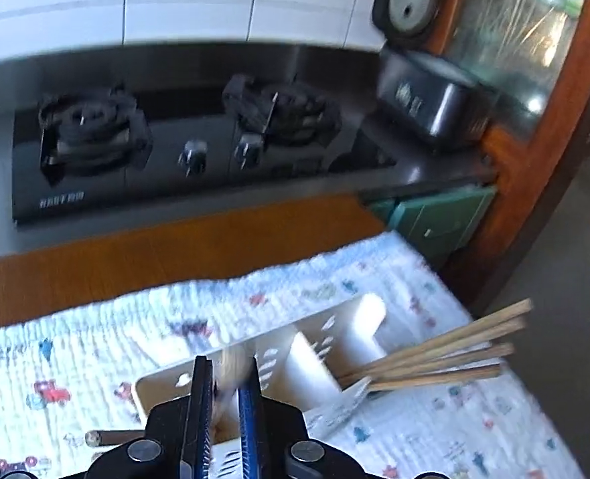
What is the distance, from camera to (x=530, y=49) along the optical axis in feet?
3.04

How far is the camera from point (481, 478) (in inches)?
14.12

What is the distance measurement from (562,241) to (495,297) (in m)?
0.34

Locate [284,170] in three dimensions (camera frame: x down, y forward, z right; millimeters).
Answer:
(-126, 755, -17)

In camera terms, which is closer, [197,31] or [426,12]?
[197,31]

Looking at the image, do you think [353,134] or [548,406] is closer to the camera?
[353,134]

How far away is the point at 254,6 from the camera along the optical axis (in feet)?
3.11

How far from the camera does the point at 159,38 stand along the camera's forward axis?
34.63 inches

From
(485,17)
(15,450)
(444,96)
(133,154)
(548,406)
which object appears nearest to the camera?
(15,450)

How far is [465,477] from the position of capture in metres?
0.36

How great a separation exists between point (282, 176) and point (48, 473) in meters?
0.59

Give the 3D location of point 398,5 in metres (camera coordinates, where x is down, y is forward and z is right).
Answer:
(-0.621, 0.957, 0.298)

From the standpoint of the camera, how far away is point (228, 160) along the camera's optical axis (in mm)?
735

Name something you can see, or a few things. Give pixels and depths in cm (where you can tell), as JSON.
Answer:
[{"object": "wooden utensil handle", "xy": [232, 369]}, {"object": "gas hob", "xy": [195, 148], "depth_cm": 68.7}, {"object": "dark-handled utensil", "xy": [104, 437]}, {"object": "cream utensil holder", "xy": [288, 362], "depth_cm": 31.9}]

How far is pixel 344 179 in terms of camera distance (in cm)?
78.2

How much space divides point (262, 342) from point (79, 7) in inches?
33.86

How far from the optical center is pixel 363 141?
926mm

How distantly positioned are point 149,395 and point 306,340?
0.432 feet
